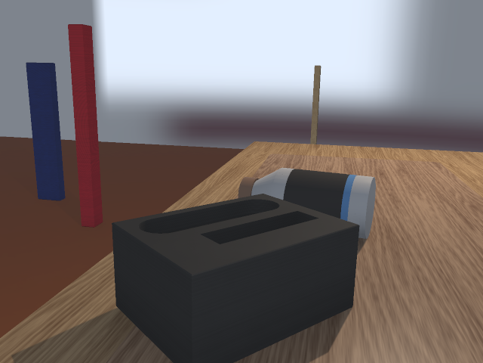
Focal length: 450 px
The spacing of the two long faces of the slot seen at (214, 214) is 3 centimeters.
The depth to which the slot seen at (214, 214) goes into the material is 1 centimeter.
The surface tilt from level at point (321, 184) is 42°.
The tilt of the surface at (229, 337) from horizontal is 90°.
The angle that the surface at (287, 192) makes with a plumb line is 25°.
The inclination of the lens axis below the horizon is 13°.
